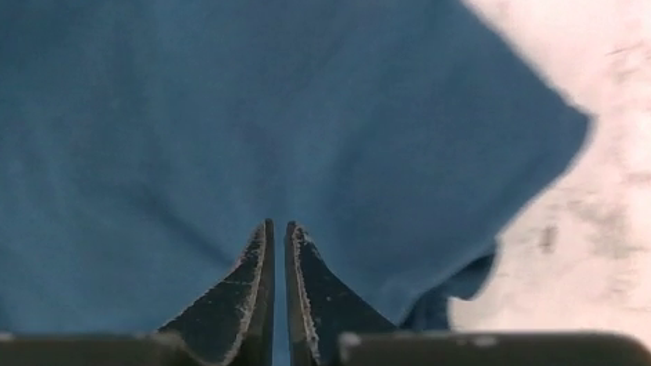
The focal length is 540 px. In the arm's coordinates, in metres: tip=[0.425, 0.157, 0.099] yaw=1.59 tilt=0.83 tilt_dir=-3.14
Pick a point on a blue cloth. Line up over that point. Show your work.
Blue cloth: at (169, 55)
Spot straight below the gripper: (278, 214)
Error right in the image: about -0.040 m
Error up in the image: about 0.059 m
Image right, in the arm's axes = (cos(yaw), sin(yaw)) = (cos(1.59), sin(1.59)) = (-0.019, 1.000)
Image up, in the arm's axes = (-sin(yaw), cos(yaw)) = (-1.000, -0.019)
Move = error right * image right + error up * image up = -0.040 * (-0.019, 1.000) + 0.059 * (-1.000, -0.019) = (-0.058, -0.041) m
Target = tip + move = (0.425, 0.157) + (-0.058, -0.041) = (0.367, 0.116) m
Length of the move = sqrt((-0.058)^2 + (-0.041)^2) = 0.071 m
Lined up already (within 0.02 m)? 0.071 >= 0.02, so no
